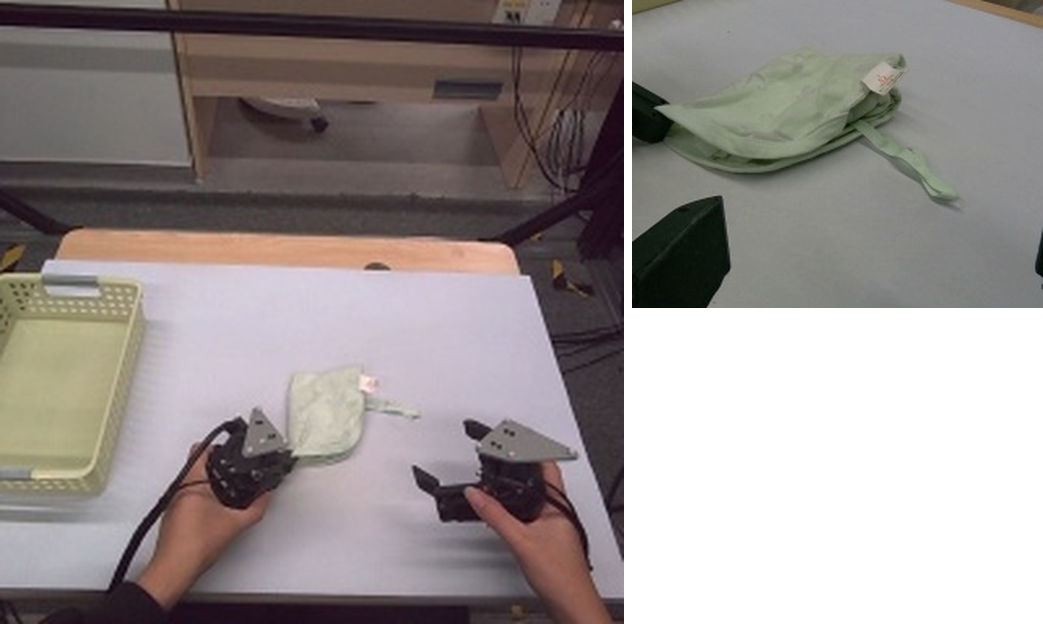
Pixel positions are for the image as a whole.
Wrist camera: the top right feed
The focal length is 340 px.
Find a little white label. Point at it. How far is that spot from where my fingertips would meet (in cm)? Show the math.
Where the fingertips would meet: at (877, 206), depth ≈ 11.2 cm
Little white label: at (883, 80), depth ≈ 22.3 cm
Forward = object depth - fingertip depth = 22.3 - 11.2 = 11.1 cm
Right of the fingertips ≈ 1.3 cm
Down from the fingertips ≈ -7.7 cm
Total distance = √(forward² + right² + down²) = √(11.1² + 1.3² + (-7.7)²) = 13.6 cm
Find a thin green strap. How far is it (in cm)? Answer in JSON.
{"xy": [906, 160], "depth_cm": 20.9}
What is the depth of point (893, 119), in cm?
23.8
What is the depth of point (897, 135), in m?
0.226
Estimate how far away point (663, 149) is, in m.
0.214
